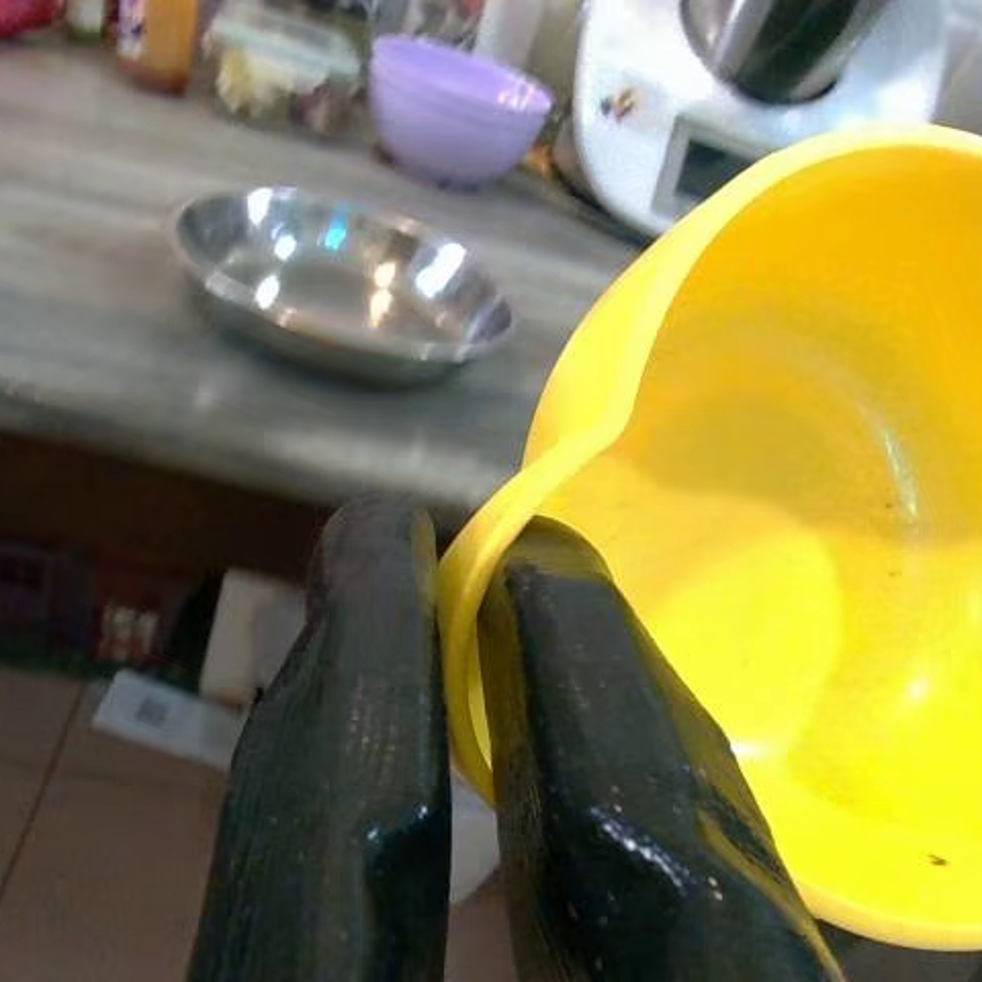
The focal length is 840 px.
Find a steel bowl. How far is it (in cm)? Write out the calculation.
Location: (350, 291)
Opposite edges: (174, 243), (508, 333)
Size in pixels = sqrt((508 - 174)^2 + (333 - 243)^2) = 346 px
Physical size: about 15.2 cm
Depth = focal length * physical size / size in pixels = 840 * 15.2 / 346 = 36.9 cm
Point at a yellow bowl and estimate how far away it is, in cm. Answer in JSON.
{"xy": [792, 424], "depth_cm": 15.2}
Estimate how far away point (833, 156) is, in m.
0.094
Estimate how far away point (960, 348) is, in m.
0.139
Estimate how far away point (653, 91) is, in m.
0.666
